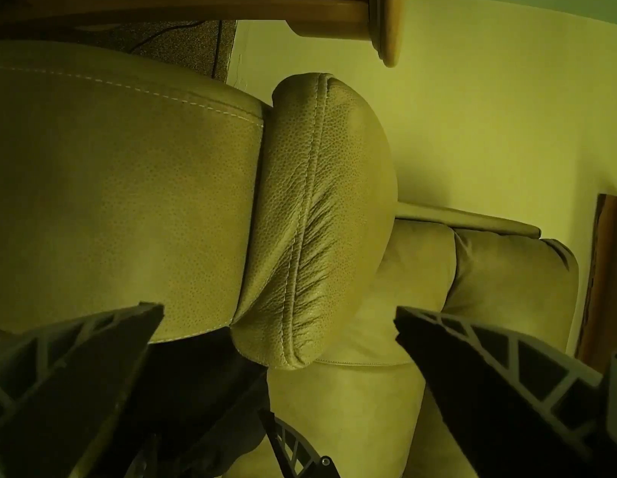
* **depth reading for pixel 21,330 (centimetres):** 15
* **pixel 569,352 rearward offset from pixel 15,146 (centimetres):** 97
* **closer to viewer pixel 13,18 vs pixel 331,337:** pixel 331,337
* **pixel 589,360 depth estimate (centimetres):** 107
